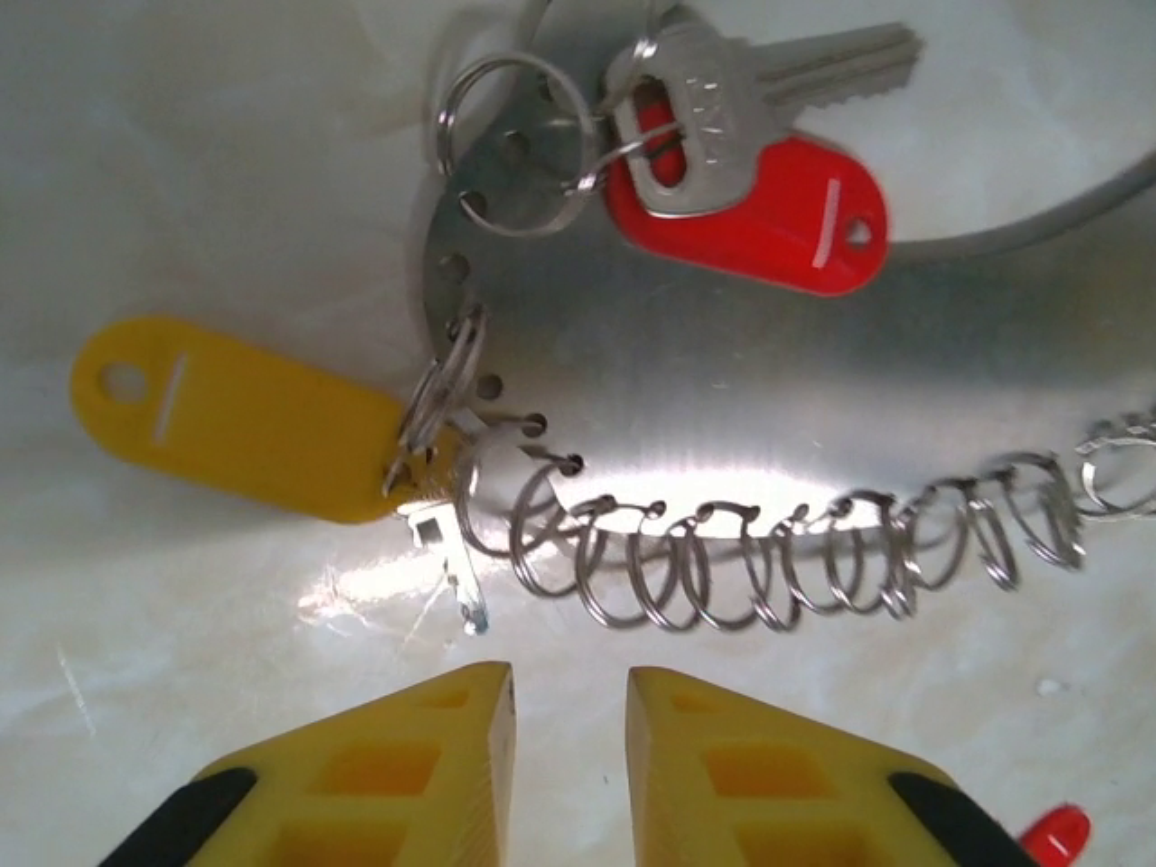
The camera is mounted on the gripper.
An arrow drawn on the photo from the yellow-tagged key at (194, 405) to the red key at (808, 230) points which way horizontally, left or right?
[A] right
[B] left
A

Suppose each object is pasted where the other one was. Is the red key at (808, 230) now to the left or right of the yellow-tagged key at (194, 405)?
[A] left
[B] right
A

